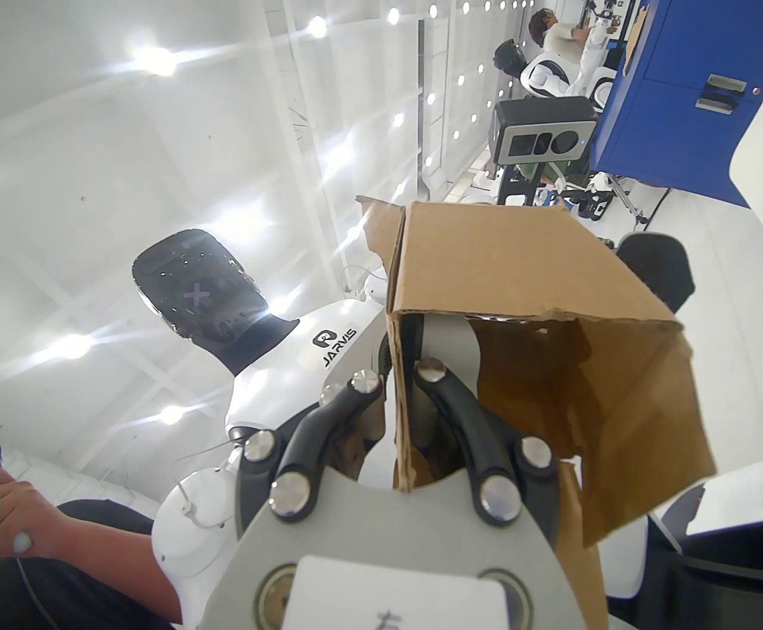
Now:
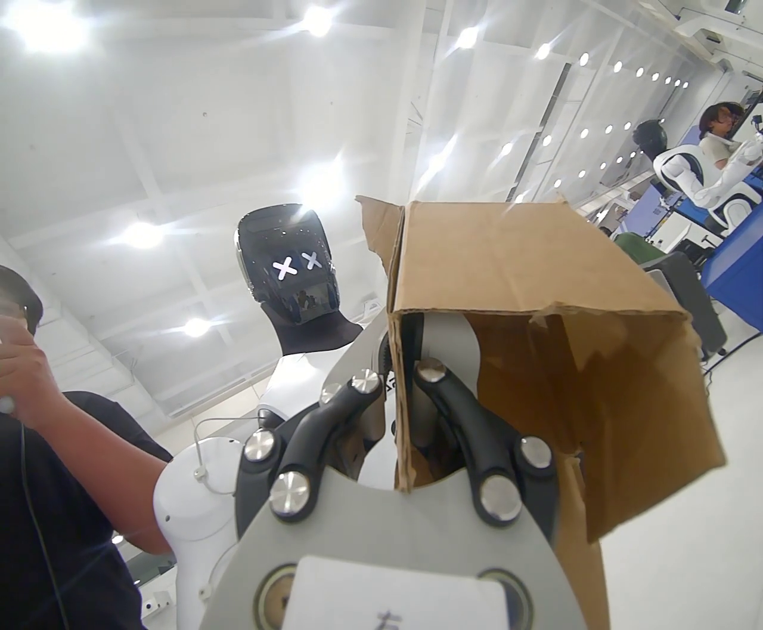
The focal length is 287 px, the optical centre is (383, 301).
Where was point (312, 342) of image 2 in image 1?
[256, 353]
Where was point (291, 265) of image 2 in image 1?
[201, 289]
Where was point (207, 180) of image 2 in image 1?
[117, 260]
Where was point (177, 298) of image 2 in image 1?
[138, 390]
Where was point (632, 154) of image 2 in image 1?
[509, 83]
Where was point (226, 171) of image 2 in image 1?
[132, 243]
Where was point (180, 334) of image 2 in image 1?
[157, 424]
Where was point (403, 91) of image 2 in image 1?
[277, 100]
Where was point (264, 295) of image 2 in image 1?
[189, 329]
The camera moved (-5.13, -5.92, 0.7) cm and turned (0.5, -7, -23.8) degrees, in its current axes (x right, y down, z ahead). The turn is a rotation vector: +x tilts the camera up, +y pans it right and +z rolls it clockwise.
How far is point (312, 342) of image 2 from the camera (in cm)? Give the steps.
Match in image 1: (256, 353)
Lens distortion: small
Corrected for the turn = (256, 353) rotated by (-0.5, 7, 23.8) degrees = (285, 307)
Shift in y = 307 - 342 = -35 px
Pixels from centre = 307 - 301 = 6 px
Depth = (focal length * move down - pixels from centre * move ahead) / shift = (287 * (-5.92) - 6 * 0.7) / (-35) = (-1699.04 - 4.2) / (-35) = -1703.24 / (-35) = 48.7 cm
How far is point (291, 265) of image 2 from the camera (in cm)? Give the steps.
Match in image 1: (201, 289)
Lens distortion: small
Corrected for the turn = (201, 289) rotated by (-0.5, 7, 23.8) degrees = (264, 231)
Shift in y = 231 - 265 = -34 px
Pixels from centre = 231 - 301 = -70 px
Depth = (focal length * move down - pixels from centre * move ahead) / shift = (287 * (-5.92) - (-70) * 0.7) / (-34) = (-1699.04 - (-49)) / (-34) = -1650.04 / (-34) = 48.5 cm
